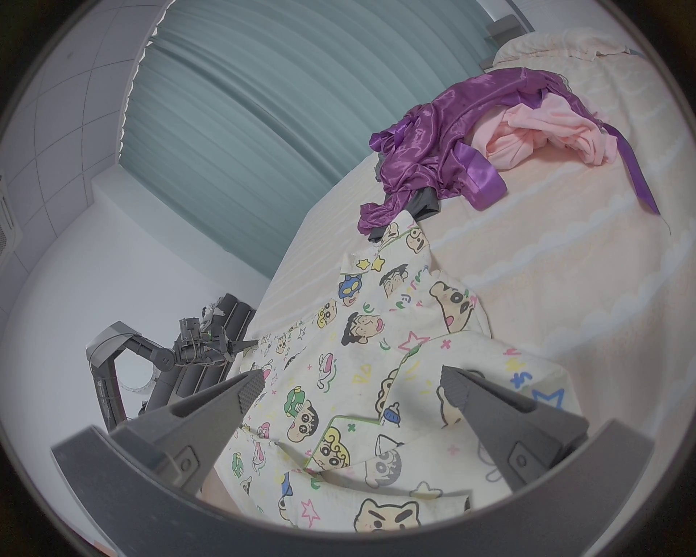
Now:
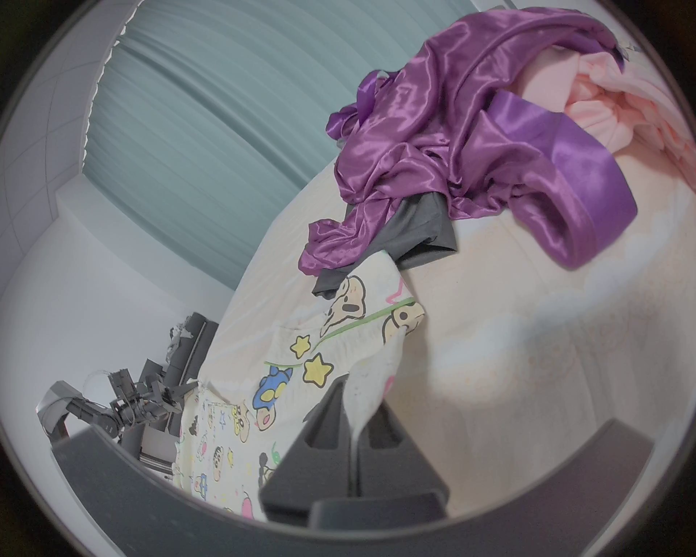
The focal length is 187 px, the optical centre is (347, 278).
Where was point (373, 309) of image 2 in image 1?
[402, 232]
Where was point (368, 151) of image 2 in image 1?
[400, 166]
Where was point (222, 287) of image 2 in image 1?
[254, 272]
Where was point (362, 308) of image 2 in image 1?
[397, 233]
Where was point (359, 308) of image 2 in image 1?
[396, 233]
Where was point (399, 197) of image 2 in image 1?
[414, 189]
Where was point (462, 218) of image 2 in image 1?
[444, 198]
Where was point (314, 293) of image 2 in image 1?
[369, 239]
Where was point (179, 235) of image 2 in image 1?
[217, 222]
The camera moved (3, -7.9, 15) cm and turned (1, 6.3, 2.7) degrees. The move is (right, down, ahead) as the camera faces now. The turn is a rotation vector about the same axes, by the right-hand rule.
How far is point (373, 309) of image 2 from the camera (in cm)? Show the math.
In image 1: (402, 232)
Lens distortion: small
With the camera's turn undone = (402, 232) rotated by (-1, -6.3, -2.7) degrees = (378, 235)
Shift in y = 235 − 309 = -74 px
Pixels from centre = 235 − 278 = -43 px
Depth = (focal length × move down − pixels from centre × move ahead) ÷ shift = (187 × (-7.9) − (-43) × 15) ÷ (-74) = (-1477.3 − (-645)) ÷ (-74) = -832.3 ÷ (-74) = 11.2 cm
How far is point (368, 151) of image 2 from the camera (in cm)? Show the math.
In image 1: (400, 166)
Lens distortion: too large to triangulate
Depth by eye ≈ 14.2 cm
